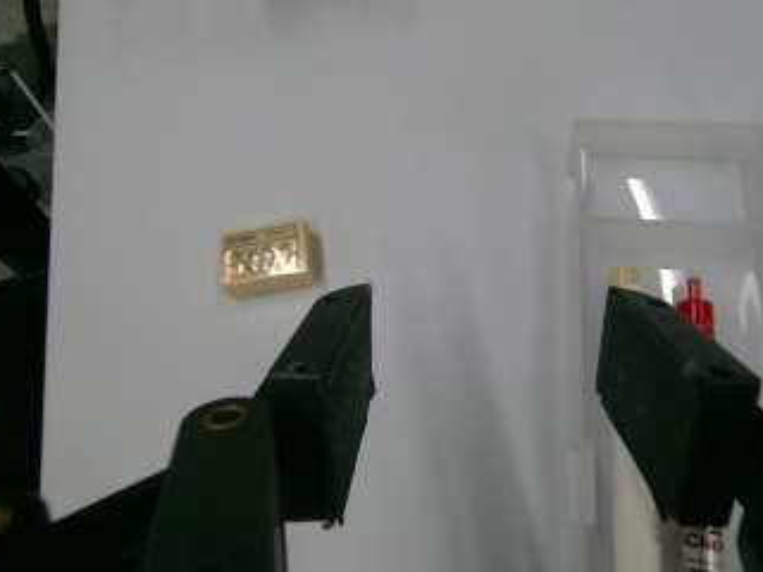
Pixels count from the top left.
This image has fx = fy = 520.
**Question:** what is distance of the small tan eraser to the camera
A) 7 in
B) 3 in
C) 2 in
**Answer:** A

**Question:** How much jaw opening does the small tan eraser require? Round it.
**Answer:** 1 in

